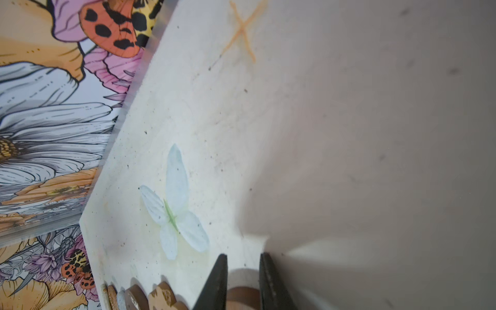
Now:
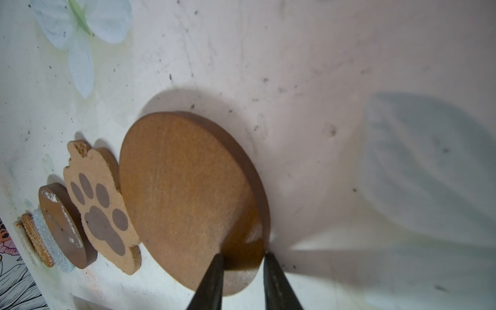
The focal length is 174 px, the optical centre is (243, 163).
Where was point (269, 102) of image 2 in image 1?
out of view
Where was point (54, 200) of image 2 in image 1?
[136, 307]
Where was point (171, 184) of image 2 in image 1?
out of view
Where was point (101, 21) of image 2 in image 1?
[187, 231]
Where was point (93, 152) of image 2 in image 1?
[171, 301]
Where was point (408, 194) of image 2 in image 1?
out of view
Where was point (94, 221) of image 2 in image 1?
out of view
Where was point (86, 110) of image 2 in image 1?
[168, 266]
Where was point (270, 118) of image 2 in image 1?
out of view
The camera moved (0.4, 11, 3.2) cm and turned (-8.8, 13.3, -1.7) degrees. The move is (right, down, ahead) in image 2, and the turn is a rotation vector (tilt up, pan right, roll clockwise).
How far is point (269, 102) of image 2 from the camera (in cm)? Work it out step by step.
In image 1: out of view, so can't triangulate
Depth by eye ≈ 7.3 cm
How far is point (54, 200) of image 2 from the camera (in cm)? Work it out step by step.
In image 1: (136, 307)
Lens distortion: small, but non-square pixels can throw off triangulation
Depth by eye ≈ 20.0 cm
